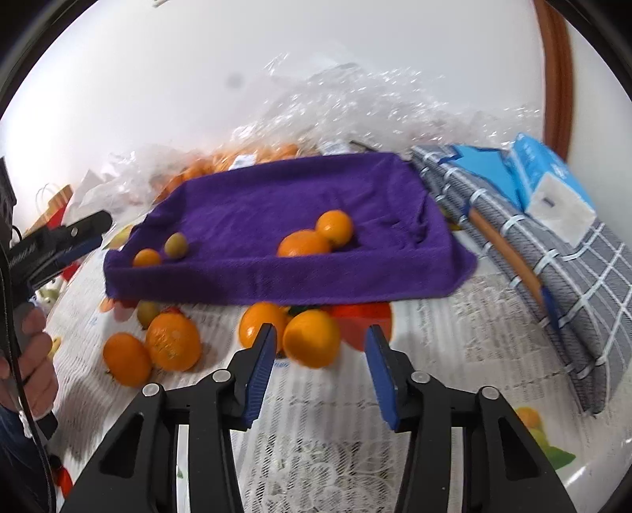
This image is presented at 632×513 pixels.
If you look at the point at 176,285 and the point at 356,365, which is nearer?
the point at 356,365

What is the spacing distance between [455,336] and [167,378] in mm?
206

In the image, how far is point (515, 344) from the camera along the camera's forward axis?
124mm

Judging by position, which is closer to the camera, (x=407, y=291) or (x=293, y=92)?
(x=407, y=291)

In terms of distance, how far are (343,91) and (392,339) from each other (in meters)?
0.40

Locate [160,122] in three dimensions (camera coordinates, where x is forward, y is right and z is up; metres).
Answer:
(0.401, -0.376, 0.345)

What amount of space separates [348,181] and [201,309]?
227 millimetres

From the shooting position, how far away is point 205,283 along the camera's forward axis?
0.17m

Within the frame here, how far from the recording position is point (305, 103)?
36.1cm

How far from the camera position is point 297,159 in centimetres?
30.7

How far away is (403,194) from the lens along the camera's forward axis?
0.22 metres

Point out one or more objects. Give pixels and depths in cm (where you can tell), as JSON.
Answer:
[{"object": "red fruit", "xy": [367, 320]}, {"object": "blue tissue pack", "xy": [553, 190]}, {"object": "towel", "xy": [296, 197], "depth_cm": 28.8}, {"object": "checked cloth", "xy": [553, 284]}]

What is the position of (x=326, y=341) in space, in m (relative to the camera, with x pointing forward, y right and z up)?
(0.130, 0.003, -0.040)

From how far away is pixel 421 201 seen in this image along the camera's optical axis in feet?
0.62

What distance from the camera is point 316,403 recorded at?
0.12 m

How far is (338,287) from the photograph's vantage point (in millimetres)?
164

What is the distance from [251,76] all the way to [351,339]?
48.2 cm

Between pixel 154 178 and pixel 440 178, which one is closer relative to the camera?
pixel 440 178
